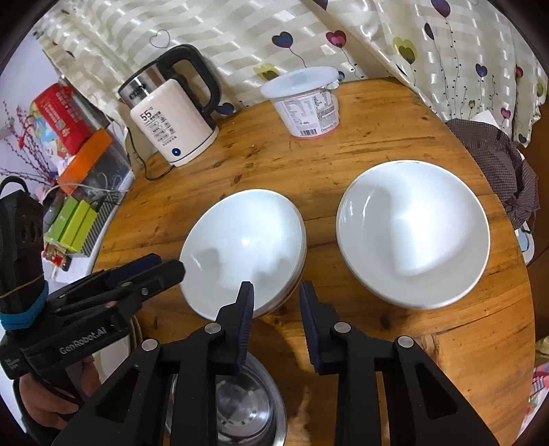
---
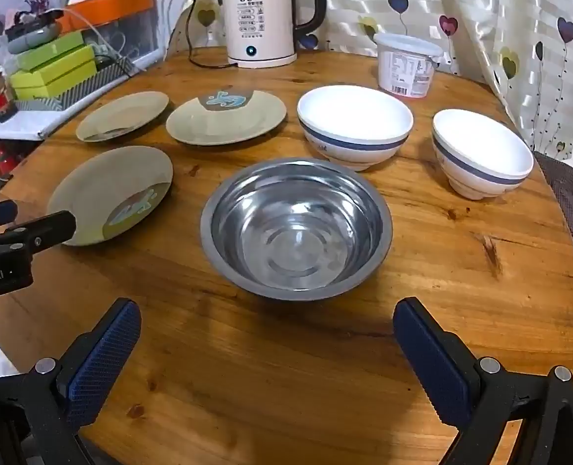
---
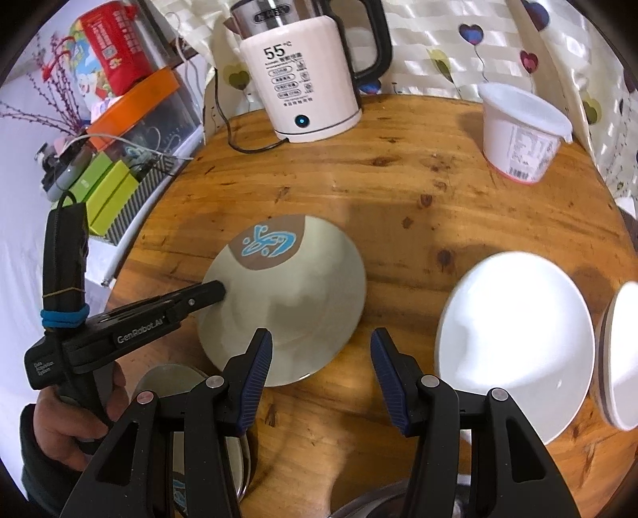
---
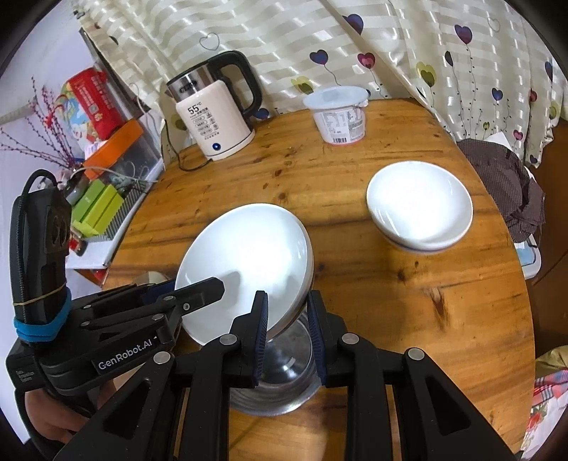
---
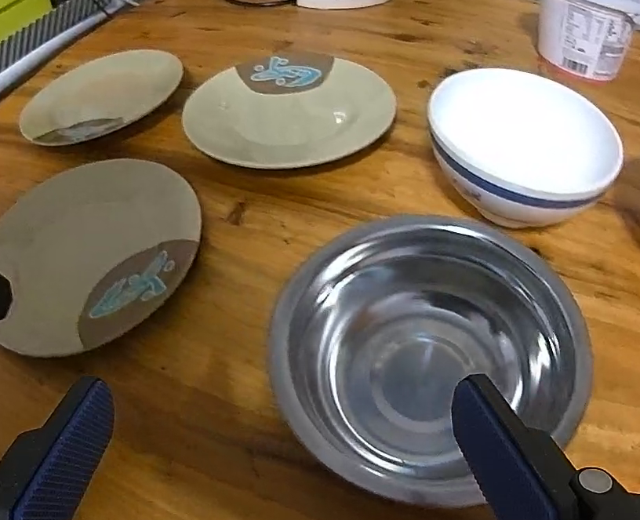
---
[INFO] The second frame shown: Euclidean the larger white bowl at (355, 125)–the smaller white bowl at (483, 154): 0.148 meters
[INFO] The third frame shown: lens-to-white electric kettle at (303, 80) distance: 0.236 meters
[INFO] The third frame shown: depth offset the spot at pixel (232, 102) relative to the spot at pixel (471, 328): 0.338 meters
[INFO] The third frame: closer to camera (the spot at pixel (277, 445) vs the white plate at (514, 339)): The white plate at (514, 339)
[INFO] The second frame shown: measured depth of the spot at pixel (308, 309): 0.199 meters
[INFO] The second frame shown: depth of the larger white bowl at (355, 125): 0.292 meters
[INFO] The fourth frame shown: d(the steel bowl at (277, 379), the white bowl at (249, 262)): 0.117 meters
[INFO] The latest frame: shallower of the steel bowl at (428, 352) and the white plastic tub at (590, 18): The steel bowl
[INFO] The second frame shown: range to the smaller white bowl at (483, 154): 0.270 meters
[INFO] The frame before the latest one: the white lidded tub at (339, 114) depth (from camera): 0.303 meters
